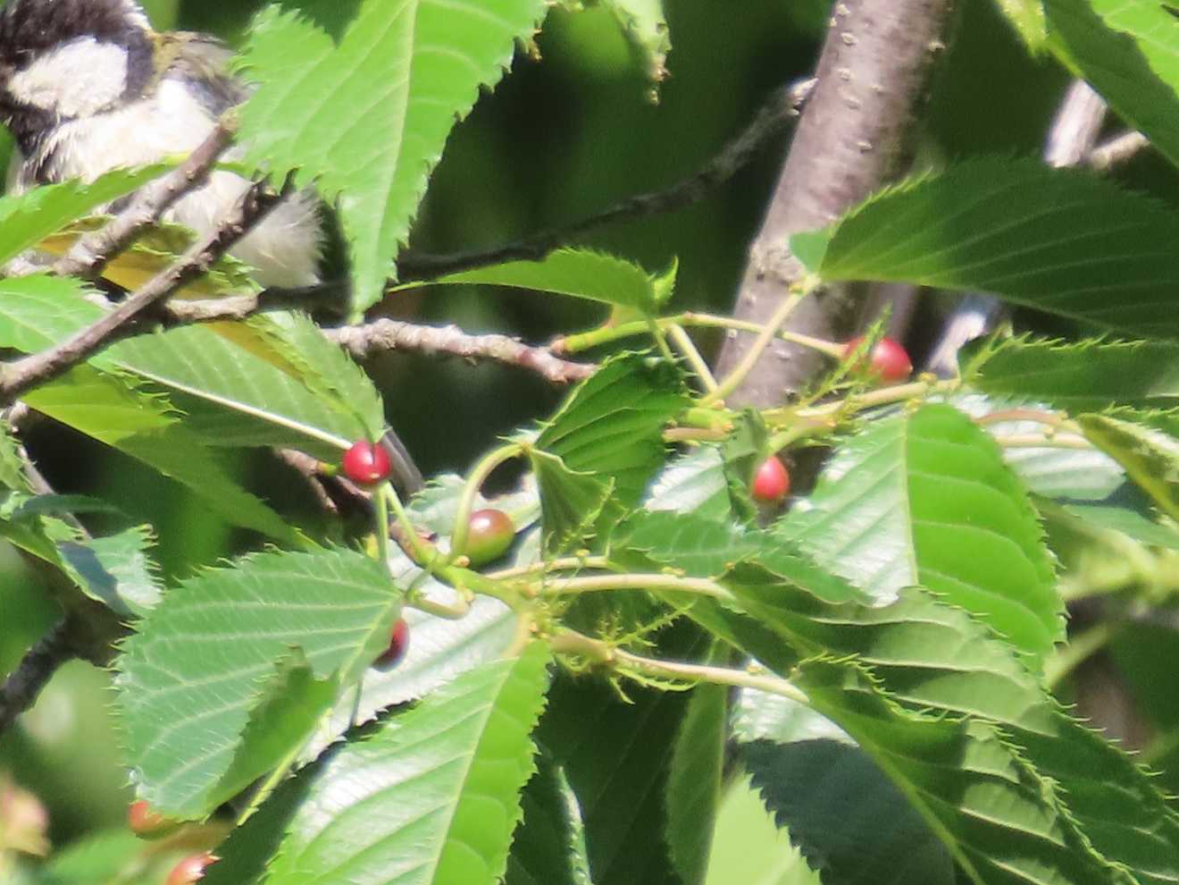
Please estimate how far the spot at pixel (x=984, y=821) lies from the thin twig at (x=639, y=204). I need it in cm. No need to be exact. 15 cm
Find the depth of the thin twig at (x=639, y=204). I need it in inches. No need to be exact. 21 in
